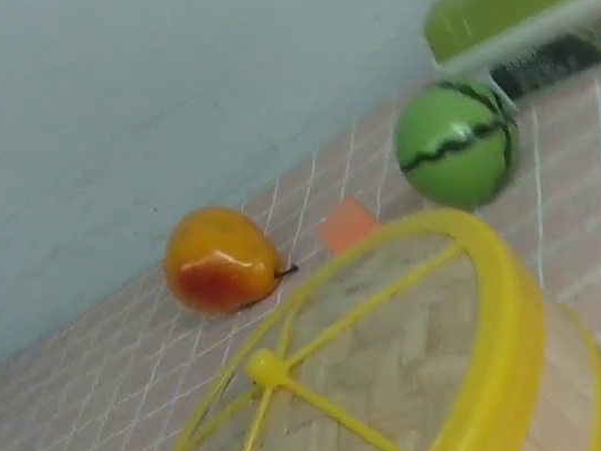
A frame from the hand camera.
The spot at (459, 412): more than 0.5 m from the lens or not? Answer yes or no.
no
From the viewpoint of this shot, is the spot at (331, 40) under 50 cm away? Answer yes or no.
no
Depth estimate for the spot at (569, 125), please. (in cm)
56.3
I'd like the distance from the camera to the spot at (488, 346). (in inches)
15.0
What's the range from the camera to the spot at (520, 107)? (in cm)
62.0
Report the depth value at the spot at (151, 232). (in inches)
41.6
